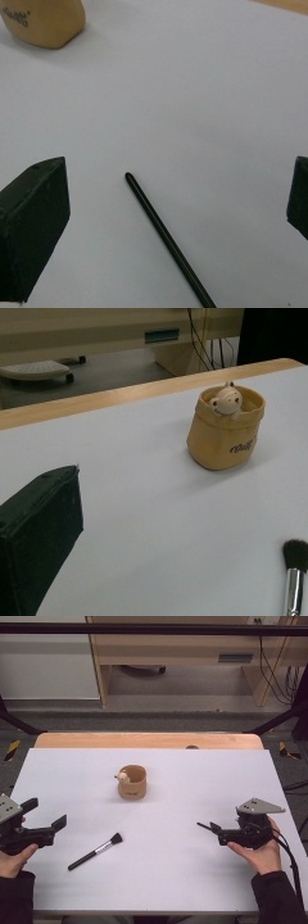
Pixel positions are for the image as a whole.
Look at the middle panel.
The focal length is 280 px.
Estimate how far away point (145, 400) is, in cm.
46.1
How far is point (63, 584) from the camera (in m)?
0.219
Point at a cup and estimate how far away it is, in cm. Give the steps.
Location: (226, 429)
Edges: (213, 469), (236, 385)
Size in the image = √((236 - 213)² + (469 - 385)²) = 87 px
Physical size ≈ 9.9 cm
Distance from the camera = focal length · physical size / size in the image = 280 · 9.9 / 87 = 31.9 cm
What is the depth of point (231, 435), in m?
0.303
